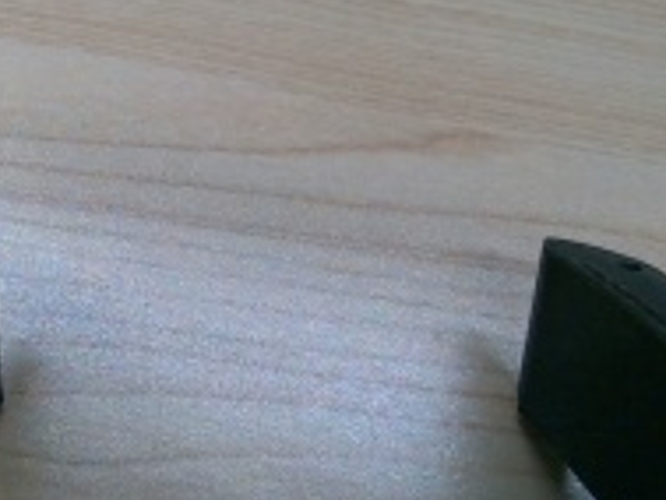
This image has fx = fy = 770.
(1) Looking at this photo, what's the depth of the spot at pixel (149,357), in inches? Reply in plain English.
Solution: The depth of the spot at pixel (149,357) is 4.1 in.
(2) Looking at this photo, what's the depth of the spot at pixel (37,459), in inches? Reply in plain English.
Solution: The depth of the spot at pixel (37,459) is 3.8 in.
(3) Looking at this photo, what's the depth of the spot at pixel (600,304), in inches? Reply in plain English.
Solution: The depth of the spot at pixel (600,304) is 3.2 in.
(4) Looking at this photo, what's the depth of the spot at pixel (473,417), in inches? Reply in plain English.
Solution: The depth of the spot at pixel (473,417) is 4.3 in.
